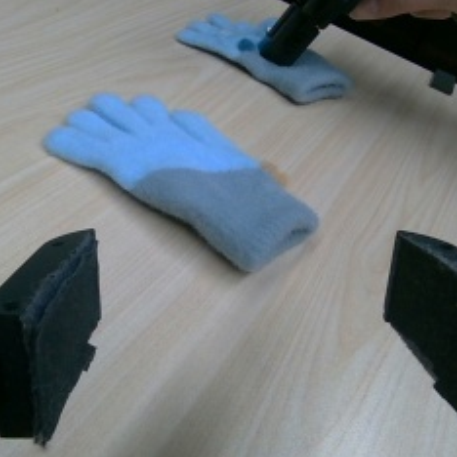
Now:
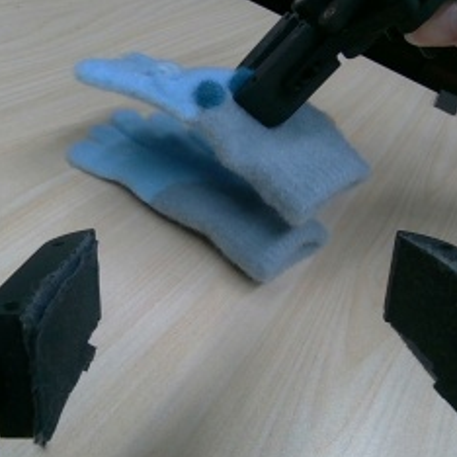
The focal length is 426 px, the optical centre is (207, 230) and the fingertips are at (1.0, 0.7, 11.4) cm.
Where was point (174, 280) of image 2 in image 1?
[157, 271]
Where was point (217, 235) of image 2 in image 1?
[202, 223]
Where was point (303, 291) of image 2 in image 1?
[293, 280]
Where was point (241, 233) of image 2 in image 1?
[227, 221]
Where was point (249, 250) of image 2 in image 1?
[235, 239]
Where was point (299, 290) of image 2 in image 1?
[289, 279]
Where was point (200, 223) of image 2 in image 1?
[183, 211]
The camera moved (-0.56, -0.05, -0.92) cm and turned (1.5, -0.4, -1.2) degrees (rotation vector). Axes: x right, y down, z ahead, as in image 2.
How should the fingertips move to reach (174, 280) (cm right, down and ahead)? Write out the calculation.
Match in image 1: (157, 271)
Lens distortion: small
Corrected for the turn = (157, 271) rotated by (-1.5, 0.4, 1.2) degrees = (159, 281)
Disparity in x = 159 - 174 = -15 px
Pixels from centre = 159 - 207 = -48 px
Depth = (focal length * move right - pixels from centre * move ahead) / disparity = (426 * (-0.56) - (-48) * (-0.92)) / (-15) = (-238.56 - 44.16) / (-15) = -282.72 / (-15) = 18.8 cm
Right of the camera = (x - centre x) * depth / focal length = (174 - 207) * 18.8 / 426 = -1.5 cm
Down from the camera = (y - centre y) * depth / focal length = (280 - 230) * 18.8 / 426 = 2.2 cm
From the fingertips = (right, down, depth) - fingertips = (-1.5, 2.2, 18.8) - (1.0, 0.7, 11.4) = (-2.5, 1.5, 7.4) cm
Between the fingers? no
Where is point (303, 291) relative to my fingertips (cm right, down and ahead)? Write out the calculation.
Match in image 1: (293, 280)
Lens distortion: small
Corrected for the turn = (293, 280) rotated by (-1.5, 0.4, 1.2) degrees = (295, 293)
Disparity in x = 295 - 303 = -8 px, too small to triangulate
Estimated depth ~ 19.5 cm
Right of the camera = (x - centre x) * depth / focal length = (303 - 207) * 19.5 / 426 = 4.4 cm
Down from the camera = (y - centre y) * depth / focal length = (291 - 230) * 19.5 / 426 = 2.8 cm
From the fingertips = (right, down, depth) - fingertips = (4.4, 2.8, 19.5) - (1.0, 0.7, 11.4) = (3.4, 2.1, 8.1) cm
Between the fingers? no
